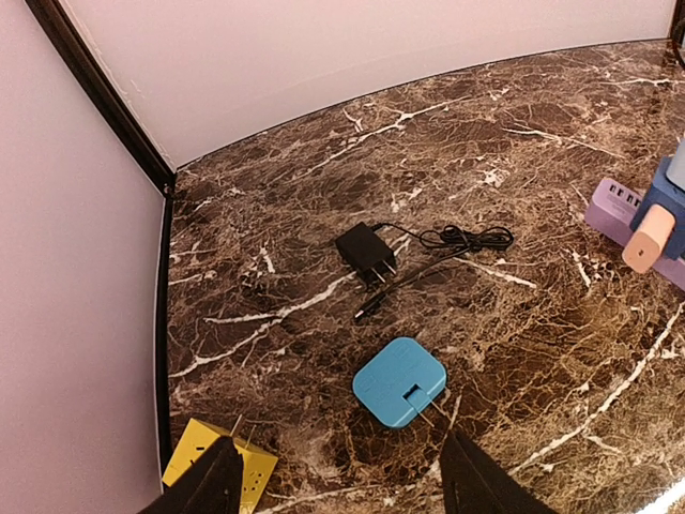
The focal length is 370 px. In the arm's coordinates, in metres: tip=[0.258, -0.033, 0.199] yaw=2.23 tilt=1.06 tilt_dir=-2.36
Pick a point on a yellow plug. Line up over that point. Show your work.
Yellow plug: at (198, 436)
Going straight down, the gripper lands at: (395, 473)
Offset right in the picture ≈ -0.137 m
Offset up in the picture ≈ 0.023 m
Picture right, in the arm's axes = (cos(yaw), sin(yaw)) = (cos(2.23), sin(2.23)) = (-0.612, 0.790)
Picture up, in the arm's axes = (-sin(yaw), cos(yaw)) = (-0.790, -0.612)
Move = offset right × picture right + offset up × picture up = -0.137 × (-0.612, 0.790) + 0.023 × (-0.790, -0.612) = (0.066, -0.122) m
New position = tip + move = (0.258, -0.033) + (0.066, -0.122) = (0.324, -0.155) m
Distance to move = √(0.066² + (-0.122)²) = 0.139 m
Lined up before moving (within 0.02 m)? 0.139 ≥ 0.02, so no
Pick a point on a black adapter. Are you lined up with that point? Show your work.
Black adapter: at (360, 246)
Going straight down, the gripper lands at: (395, 473)
Offset right in the picture ≈ -0.015 m
Offset up in the picture ≈ 0.198 m
Picture right, in the arm's axes = (cos(yaw), sin(yaw)) = (cos(2.23), sin(2.23)) = (-0.612, 0.790)
Picture up, in the arm's axes = (-sin(yaw), cos(yaw)) = (-0.790, -0.612)
Move = offset right × picture right + offset up × picture up = -0.015 × (-0.612, 0.790) + 0.198 × (-0.790, -0.612) = (-0.147, -0.133) m
New position = tip + move = (0.258, -0.033) + (-0.147, -0.133) = (0.111, -0.166) m
Distance to move = √((-0.147)² + (-0.133)²) = 0.198 m
Lined up (within 0.02 m)? 0.198 ≥ 0.02, so no
